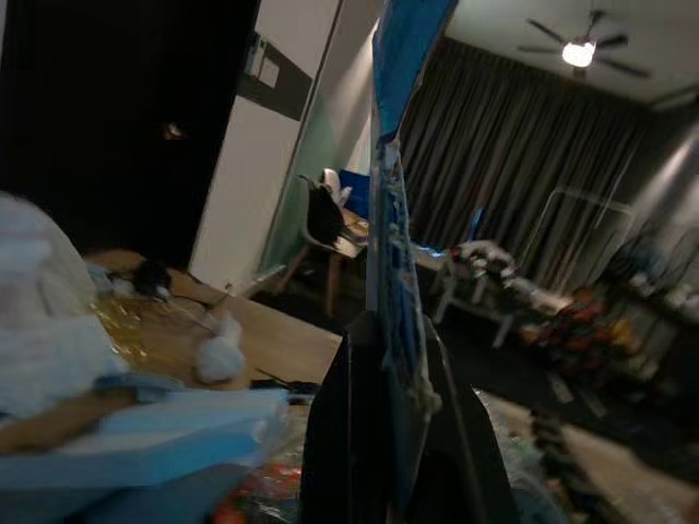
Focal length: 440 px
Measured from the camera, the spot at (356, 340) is 79mm away.
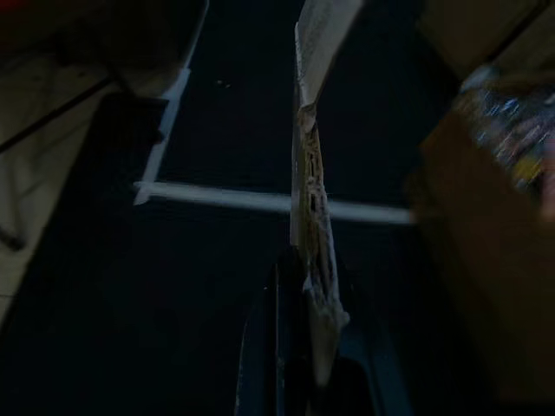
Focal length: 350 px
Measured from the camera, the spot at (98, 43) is 713mm away.
